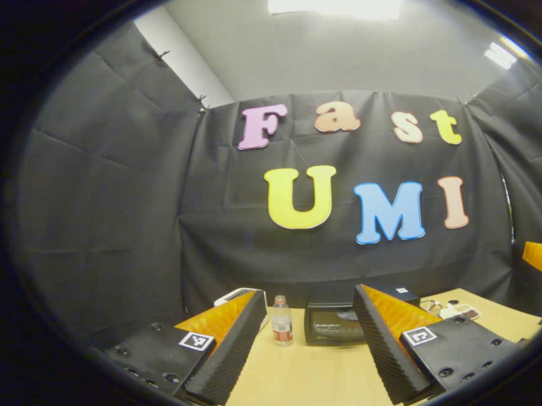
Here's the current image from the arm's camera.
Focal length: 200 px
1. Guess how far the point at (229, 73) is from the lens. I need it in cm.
201.1cm, roughly.
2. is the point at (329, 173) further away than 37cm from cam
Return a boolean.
true
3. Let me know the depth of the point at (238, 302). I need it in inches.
It's 4.8in away.
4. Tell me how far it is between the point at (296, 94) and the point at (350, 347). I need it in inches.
Best guess: 58.1in.
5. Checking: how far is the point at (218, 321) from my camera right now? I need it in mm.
I'd say 94mm.
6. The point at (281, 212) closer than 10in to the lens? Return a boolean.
false
